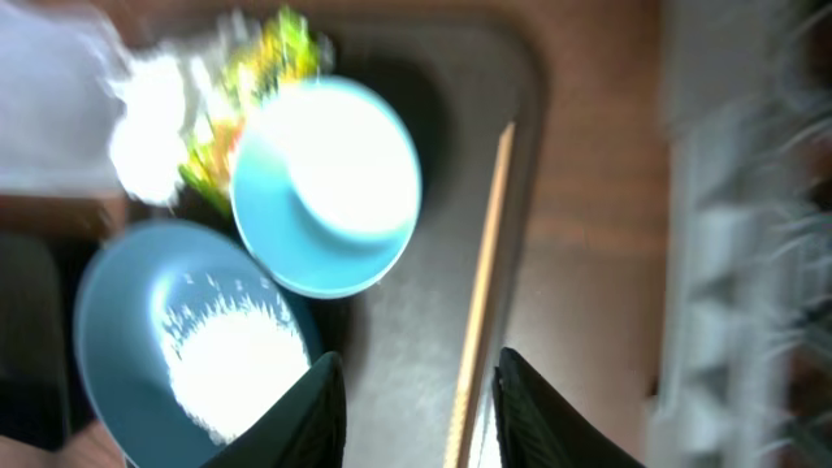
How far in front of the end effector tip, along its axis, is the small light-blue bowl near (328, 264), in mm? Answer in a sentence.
In the gripper's forward direction, the gap from the tips to the small light-blue bowl near (328, 264) measures 172 millimetres.

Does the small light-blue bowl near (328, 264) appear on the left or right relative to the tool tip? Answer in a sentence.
For alignment with the small light-blue bowl near (328, 264), the direction of travel is left.

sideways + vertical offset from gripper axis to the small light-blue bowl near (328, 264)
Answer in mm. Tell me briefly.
The gripper should go 56 millimetres left and 64 millimetres down.

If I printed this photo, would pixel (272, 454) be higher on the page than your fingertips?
No.

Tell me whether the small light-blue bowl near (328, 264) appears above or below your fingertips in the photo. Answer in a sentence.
In the photo, the small light-blue bowl near (328, 264) is above the fingertips.

